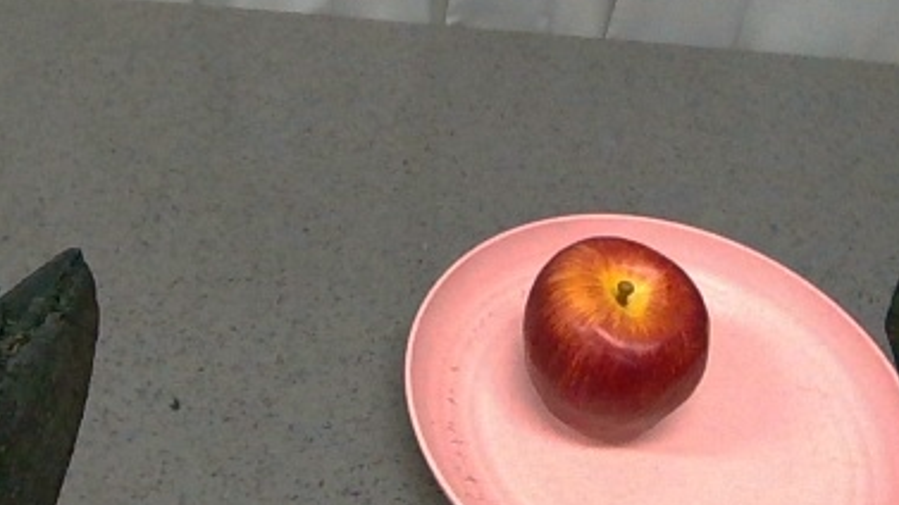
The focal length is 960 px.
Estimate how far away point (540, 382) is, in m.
0.407
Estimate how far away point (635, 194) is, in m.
0.583
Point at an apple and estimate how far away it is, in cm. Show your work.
Pixel: (618, 322)
Edge pixels: (543, 267), (679, 403)
Span in pixels = sqrt((679 - 543)^2 + (403 - 267)^2) = 192 px
Real span: about 7.9 cm
Distance from the camera = focal length * real span / span in pixels = 960 * 7.9 / 192 = 39.5 cm
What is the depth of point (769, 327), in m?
0.475
